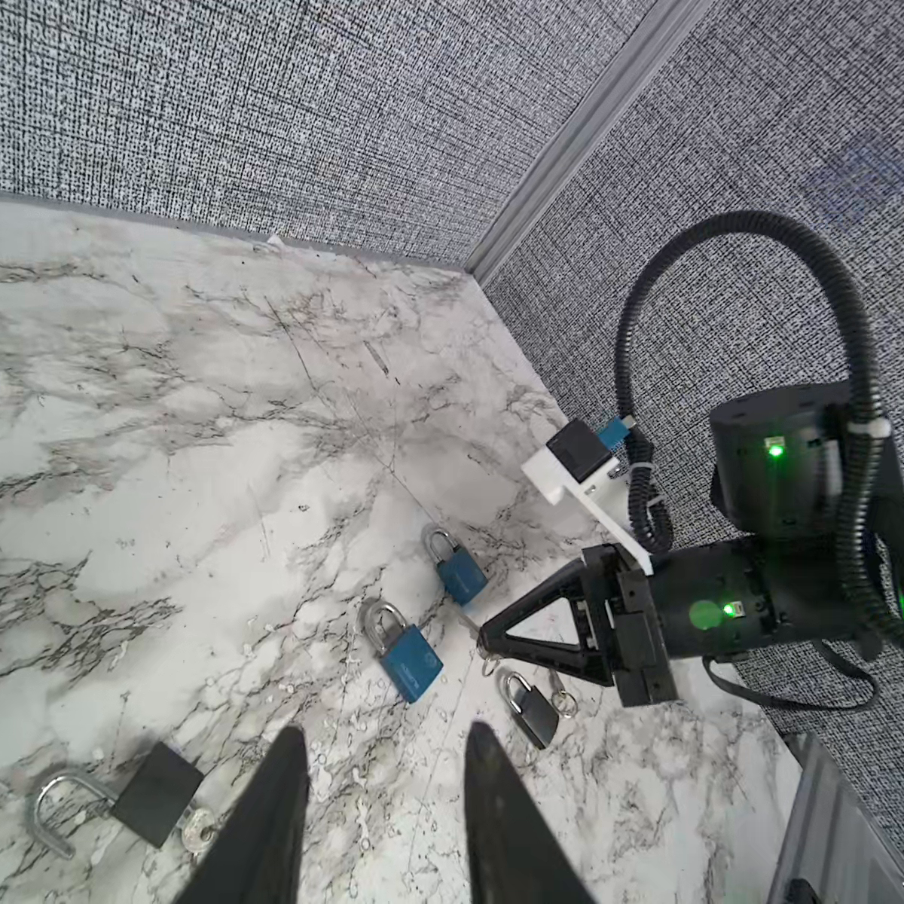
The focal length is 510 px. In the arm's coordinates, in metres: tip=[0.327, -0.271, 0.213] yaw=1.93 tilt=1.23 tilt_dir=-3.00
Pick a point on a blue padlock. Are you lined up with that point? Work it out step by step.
Blue padlock: pixel (459, 569)
Where the gripper would land if it went straight down: (139, 857)
Error right in the image ≈ 0.191 m
Error up in the image ≈ 0.181 m
Image right, in the arm's axes = (cos(yaw), sin(yaw)) = (cos(1.93), sin(1.93)) = (-0.352, 0.936)
Image up, in the arm's axes = (-sin(yaw), cos(yaw)) = (-0.936, -0.352)
Move = error right · image right + error up · image up = 0.191 · (-0.352, 0.936) + 0.181 · (-0.936, -0.352) = (-0.237, 0.115) m
New position = tip + move = (0.327, -0.271) + (-0.237, 0.115) = (0.090, -0.156) m
Distance to move = √((-0.237)² + 0.115²) = 0.263 m
Lined up (within 0.02 m)? 0.263 ≥ 0.02, so no
